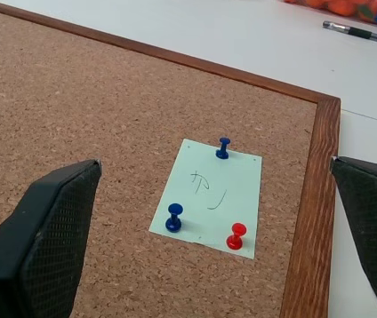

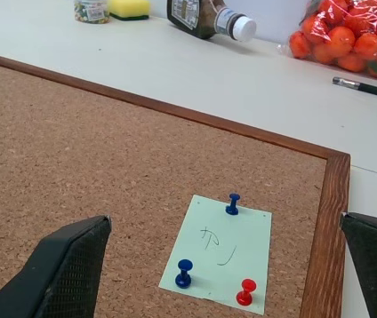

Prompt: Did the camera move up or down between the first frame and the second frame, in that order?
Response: Up

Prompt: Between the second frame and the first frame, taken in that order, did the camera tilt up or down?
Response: Down

